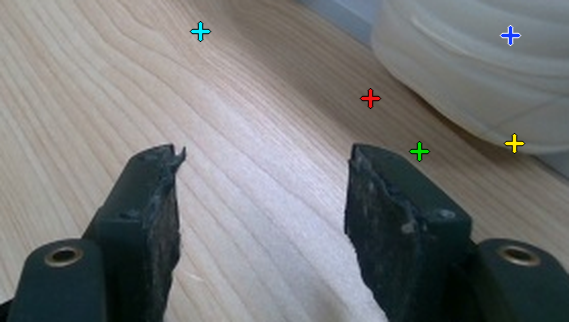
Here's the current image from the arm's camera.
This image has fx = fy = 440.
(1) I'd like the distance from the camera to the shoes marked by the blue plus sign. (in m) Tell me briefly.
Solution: The camera is 0.117 metres from the shoes marked by the blue plus sign.
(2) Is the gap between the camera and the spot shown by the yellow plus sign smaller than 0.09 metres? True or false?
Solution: false
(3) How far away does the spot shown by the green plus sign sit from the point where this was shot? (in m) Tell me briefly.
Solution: 0.167 metres.
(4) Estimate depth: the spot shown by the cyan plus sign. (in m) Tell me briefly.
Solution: Depth: 0.202 metres.
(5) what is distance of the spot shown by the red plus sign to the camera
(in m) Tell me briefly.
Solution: I'd say 0.180 metres.
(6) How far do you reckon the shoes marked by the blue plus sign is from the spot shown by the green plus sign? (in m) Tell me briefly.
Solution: Roughly 0.058 metres.
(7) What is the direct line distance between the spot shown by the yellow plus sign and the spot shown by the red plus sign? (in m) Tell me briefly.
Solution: It's about 0.056 metres.
